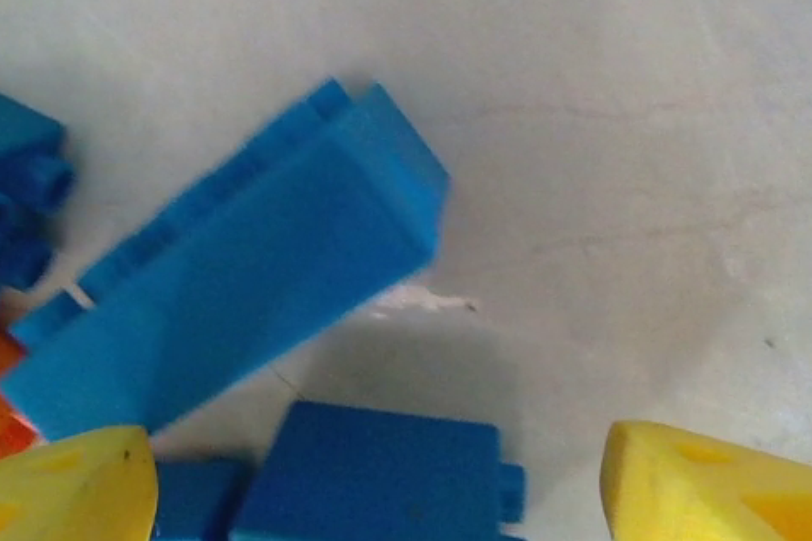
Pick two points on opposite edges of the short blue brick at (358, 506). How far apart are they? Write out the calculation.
Physical span ≈ 3.9 cm
Edges: (240, 506), (501, 506)
Span in the image = 501 - 240 = 261 px
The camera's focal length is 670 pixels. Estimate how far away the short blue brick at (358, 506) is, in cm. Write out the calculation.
Depth = focal length * physical span / span in the image = 670 * 3.9 / 261 = 10.0 cm
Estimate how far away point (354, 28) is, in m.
0.099
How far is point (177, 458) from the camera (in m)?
0.134
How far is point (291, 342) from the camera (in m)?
0.081
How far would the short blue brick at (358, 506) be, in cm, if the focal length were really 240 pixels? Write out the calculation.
Depth = focal length * physical span / span in the image = 240 * 3.9 / 261 = 3.6 cm
